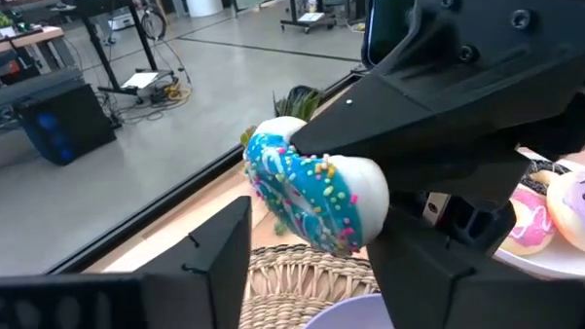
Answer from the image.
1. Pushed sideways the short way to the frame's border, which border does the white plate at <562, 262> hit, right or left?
Right.
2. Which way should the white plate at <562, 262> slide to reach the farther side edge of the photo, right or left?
Left.
